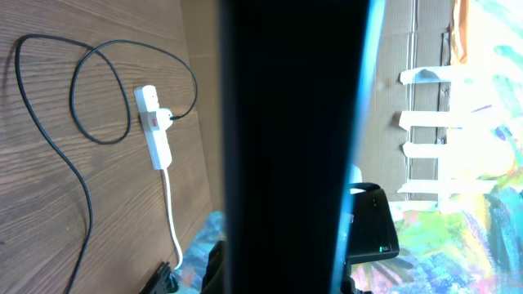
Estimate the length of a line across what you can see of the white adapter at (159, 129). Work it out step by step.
Real size ≈ 20.5 cm
Opposite edges: (148, 85), (169, 165)
Size in pixels = sqrt((169 - 148)^2 + (165 - 85)^2) = 83 px
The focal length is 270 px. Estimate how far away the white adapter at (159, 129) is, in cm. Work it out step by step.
Depth = focal length * real size / size in pixels = 270 * 20.5 / 83 = 66.7 cm
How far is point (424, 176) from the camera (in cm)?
92.2
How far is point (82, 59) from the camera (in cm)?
46.4
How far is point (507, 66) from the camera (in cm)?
80.5
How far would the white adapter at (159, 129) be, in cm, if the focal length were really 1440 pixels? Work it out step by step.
Depth = focal length * real size / size in pixels = 1440 * 20.5 / 83 = 355.7 cm
